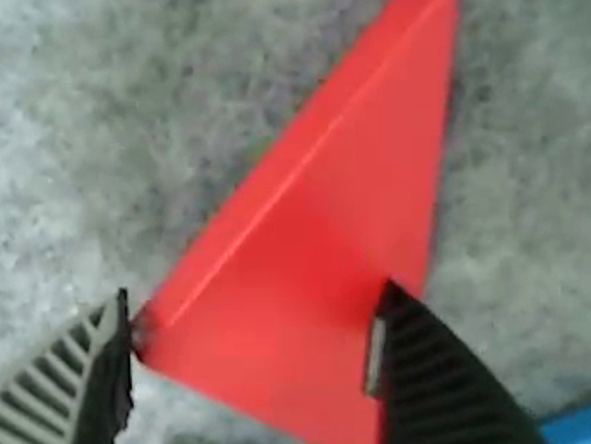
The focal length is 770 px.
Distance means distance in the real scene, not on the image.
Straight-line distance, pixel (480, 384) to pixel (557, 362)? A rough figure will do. About 5 cm apart.
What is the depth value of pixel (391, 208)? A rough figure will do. Roughly 12 cm.
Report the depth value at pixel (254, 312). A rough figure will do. I'd say 12 cm.
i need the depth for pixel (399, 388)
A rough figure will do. The depth is 10 cm.
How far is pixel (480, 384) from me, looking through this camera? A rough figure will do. It's 10 cm away.
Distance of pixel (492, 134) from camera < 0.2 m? yes
